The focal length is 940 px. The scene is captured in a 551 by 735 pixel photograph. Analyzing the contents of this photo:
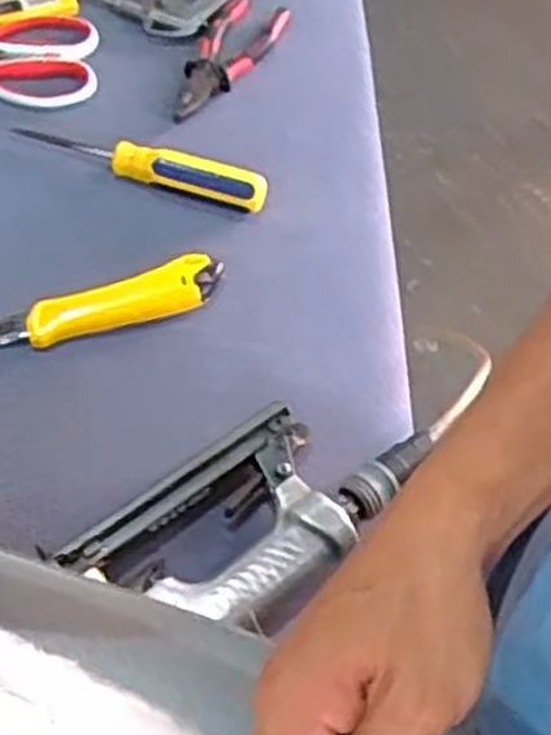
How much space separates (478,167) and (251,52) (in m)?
1.133

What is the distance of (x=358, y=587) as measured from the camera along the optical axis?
315mm

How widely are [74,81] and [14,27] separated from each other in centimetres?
7.9

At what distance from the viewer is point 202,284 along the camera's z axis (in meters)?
0.647

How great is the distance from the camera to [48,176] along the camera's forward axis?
701 millimetres

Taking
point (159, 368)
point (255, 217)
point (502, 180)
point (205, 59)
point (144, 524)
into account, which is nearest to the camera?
point (144, 524)

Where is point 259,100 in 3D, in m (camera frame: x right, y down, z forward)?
(-0.014, -0.211, 0.758)

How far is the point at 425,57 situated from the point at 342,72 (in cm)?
122.0

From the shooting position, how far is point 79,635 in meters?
0.363

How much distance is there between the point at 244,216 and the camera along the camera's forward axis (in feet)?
2.253

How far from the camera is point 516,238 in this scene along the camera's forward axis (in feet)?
5.792

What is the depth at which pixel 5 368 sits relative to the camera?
0.607 metres

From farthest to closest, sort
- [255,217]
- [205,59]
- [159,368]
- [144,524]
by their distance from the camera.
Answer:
[205,59] > [255,217] > [159,368] > [144,524]

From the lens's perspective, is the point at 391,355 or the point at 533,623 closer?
the point at 533,623

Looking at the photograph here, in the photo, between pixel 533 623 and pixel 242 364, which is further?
pixel 242 364

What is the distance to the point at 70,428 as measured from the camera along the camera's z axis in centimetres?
59.7

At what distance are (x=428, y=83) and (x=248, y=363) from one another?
1.413m

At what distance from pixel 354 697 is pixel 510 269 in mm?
1524

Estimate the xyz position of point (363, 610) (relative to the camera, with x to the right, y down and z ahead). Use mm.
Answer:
(29, 80, 307)

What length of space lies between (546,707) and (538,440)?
0.096 m

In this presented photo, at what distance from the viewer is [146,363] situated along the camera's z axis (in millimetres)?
624

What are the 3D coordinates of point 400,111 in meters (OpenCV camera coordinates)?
(0.240, -0.492, 1.857)

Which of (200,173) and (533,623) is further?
(200,173)
